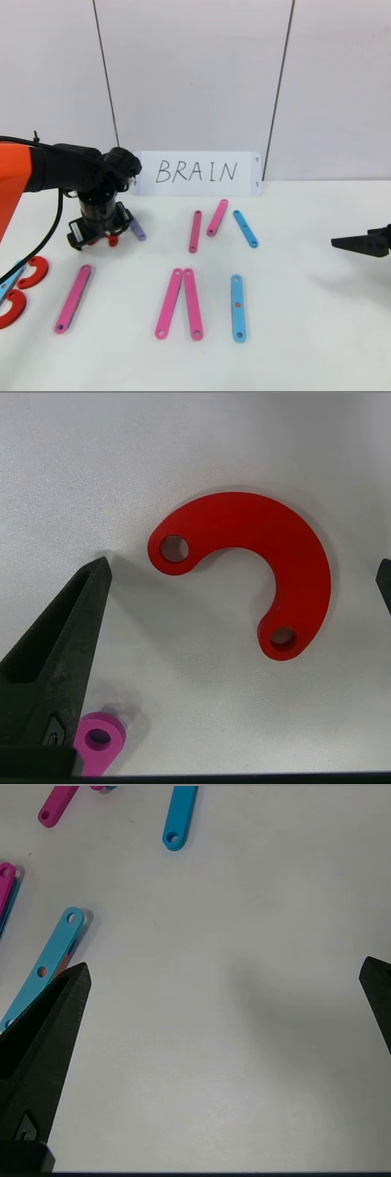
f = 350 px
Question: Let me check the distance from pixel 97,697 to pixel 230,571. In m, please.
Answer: Approx. 0.074 metres

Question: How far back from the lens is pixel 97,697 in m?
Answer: Approx. 0.144 metres

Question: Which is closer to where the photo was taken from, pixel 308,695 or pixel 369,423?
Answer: Pixel 369,423

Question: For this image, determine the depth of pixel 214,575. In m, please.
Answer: Approx. 0.128 metres

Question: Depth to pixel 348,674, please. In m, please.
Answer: Approx. 0.137 metres

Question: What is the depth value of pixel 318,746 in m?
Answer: Approx. 0.147 metres

